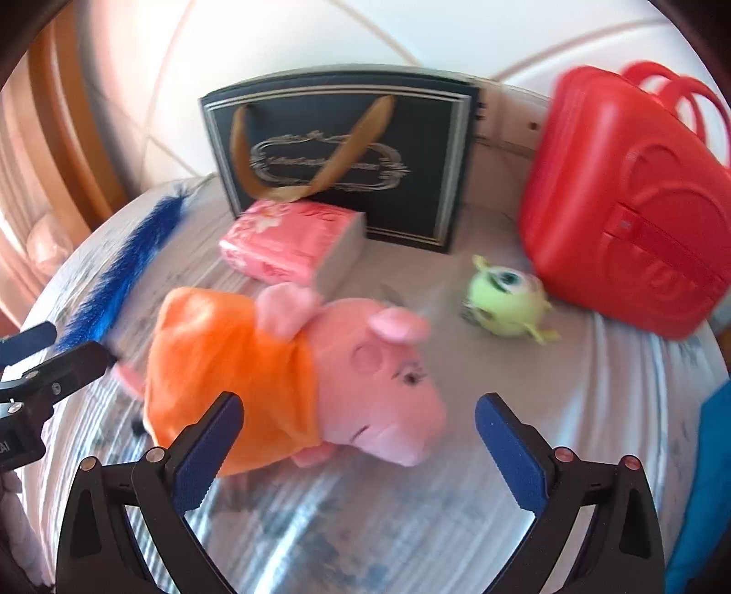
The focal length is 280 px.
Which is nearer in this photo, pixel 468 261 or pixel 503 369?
pixel 503 369

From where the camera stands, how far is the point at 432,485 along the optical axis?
0.517 ft

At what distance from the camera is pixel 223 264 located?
11.07 inches

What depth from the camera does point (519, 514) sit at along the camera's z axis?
0.441ft

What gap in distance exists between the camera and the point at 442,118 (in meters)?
0.167

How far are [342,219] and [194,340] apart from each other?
154 mm

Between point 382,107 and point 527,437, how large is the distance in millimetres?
220

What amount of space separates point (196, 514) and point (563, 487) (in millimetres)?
221

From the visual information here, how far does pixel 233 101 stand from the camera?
19.1 centimetres

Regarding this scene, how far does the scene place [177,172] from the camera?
44.3 cm

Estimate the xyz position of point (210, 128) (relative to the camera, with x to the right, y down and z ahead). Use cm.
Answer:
(-15.8, -19.4, 22.1)

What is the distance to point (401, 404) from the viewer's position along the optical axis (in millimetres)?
136

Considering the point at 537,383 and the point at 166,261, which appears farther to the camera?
the point at 166,261

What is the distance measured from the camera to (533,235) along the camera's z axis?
0.215 m

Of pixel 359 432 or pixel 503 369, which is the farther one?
pixel 503 369

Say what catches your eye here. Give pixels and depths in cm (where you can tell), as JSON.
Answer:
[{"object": "orange dress", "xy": [293, 375], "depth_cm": 13.1}, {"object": "red plastic handled case", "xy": [626, 206]}]

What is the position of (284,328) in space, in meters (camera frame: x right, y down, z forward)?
(-0.037, 0.008, 0.134)

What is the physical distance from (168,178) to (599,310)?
75.8 cm
